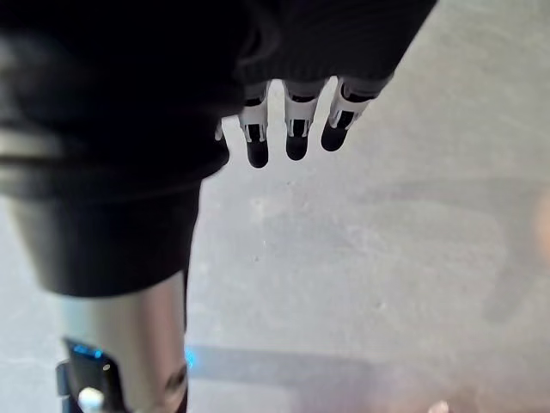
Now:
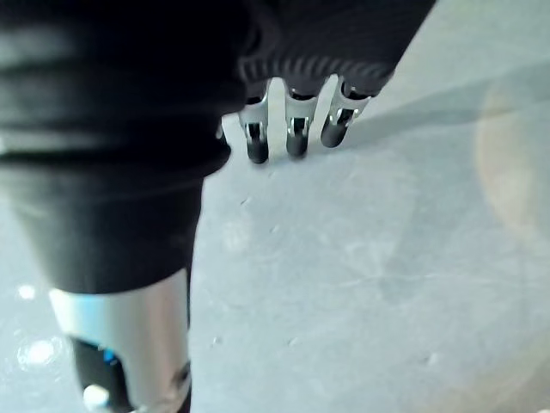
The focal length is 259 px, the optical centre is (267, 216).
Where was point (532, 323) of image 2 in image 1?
[445, 315]
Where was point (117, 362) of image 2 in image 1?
on the gripper
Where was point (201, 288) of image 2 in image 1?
[241, 235]
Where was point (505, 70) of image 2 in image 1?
[496, 142]
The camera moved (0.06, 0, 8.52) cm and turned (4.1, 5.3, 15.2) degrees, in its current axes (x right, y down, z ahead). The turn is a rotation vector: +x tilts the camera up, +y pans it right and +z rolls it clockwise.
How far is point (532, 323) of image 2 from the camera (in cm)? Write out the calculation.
Match in image 1: (445, 315)
Lens distortion: too large to triangulate
Depth by eye ≈ 13.9 cm
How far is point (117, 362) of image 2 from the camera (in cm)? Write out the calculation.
Match in image 1: it moves with the camera, so can't triangulate
Depth by eye ≈ 6.6 cm
